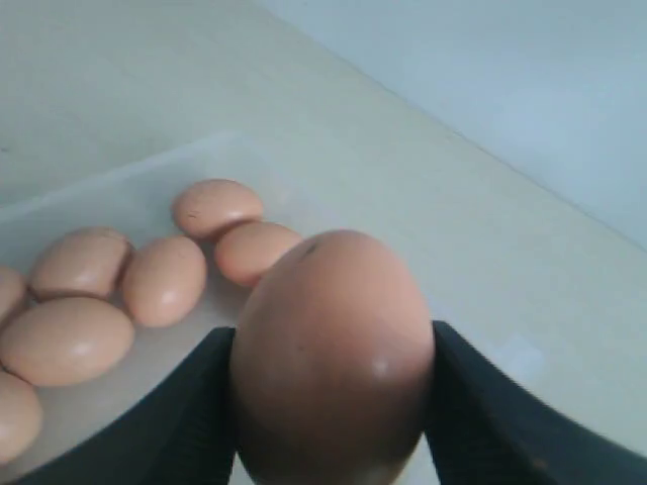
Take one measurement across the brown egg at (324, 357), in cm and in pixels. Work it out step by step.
True size ~ 4.0 cm
Edge pixels: (230, 357), (432, 357)
Apparent size = 432 - 230 = 202 px
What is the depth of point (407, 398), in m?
0.092
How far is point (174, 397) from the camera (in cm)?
8.5
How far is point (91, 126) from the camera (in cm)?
40.0
